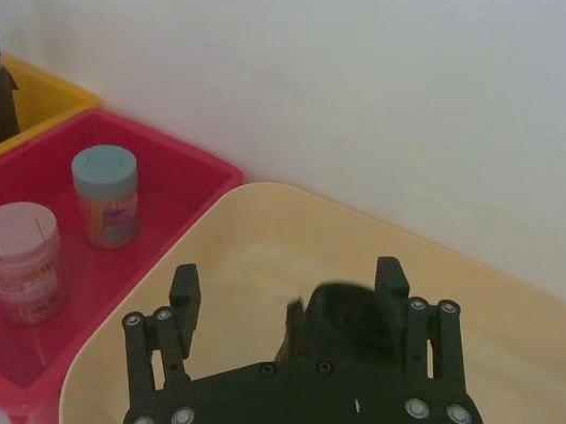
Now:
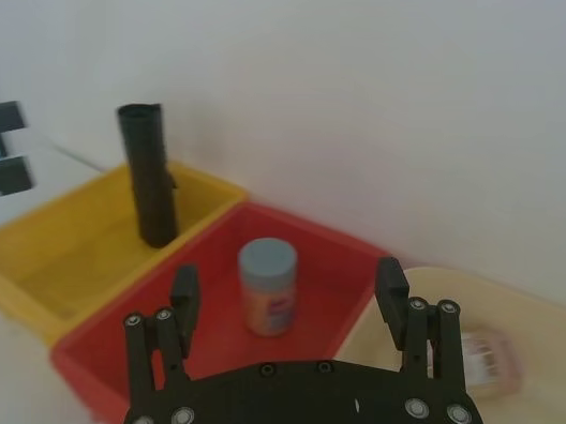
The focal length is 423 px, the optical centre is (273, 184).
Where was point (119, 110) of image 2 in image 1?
out of view
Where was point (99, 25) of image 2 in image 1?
out of view
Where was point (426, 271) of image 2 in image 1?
[267, 186]
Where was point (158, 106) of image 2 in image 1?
out of view
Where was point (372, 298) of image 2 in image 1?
[209, 208]
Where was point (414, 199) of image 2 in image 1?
[262, 115]
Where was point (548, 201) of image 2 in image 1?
[376, 123]
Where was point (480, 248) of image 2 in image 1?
[319, 167]
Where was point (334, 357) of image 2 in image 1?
[158, 261]
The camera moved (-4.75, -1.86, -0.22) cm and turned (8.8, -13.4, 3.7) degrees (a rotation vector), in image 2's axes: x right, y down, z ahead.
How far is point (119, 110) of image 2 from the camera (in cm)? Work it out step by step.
In image 1: out of view, so can't triangulate
Depth by eye ≈ 42.1 cm
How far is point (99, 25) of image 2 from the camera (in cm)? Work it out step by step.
In image 1: out of view, so can't triangulate
Depth by eye ≈ 51.4 cm
